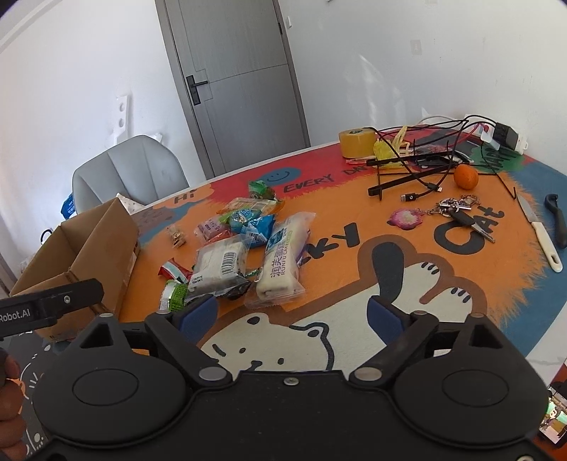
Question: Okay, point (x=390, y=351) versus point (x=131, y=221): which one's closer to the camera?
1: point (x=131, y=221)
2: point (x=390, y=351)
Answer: 2: point (x=390, y=351)

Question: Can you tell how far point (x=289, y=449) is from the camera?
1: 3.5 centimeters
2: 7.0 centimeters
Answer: 1: 3.5 centimeters

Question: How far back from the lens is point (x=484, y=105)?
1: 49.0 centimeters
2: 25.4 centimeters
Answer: 1: 49.0 centimeters

